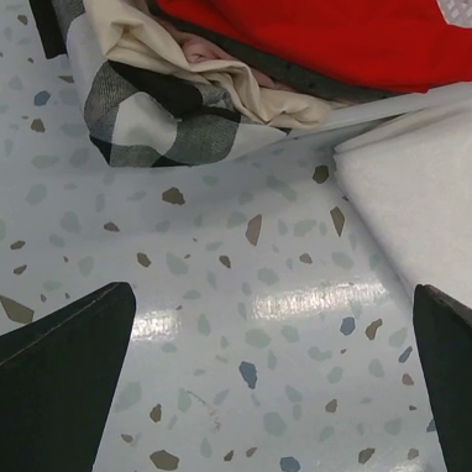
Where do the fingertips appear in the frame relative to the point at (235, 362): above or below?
In the frame, the fingertips are above the point at (235, 362).
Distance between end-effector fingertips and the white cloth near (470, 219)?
The white cloth near (470, 219) is 306 mm away.
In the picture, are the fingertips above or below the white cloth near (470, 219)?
In the picture, the fingertips are below the white cloth near (470, 219).
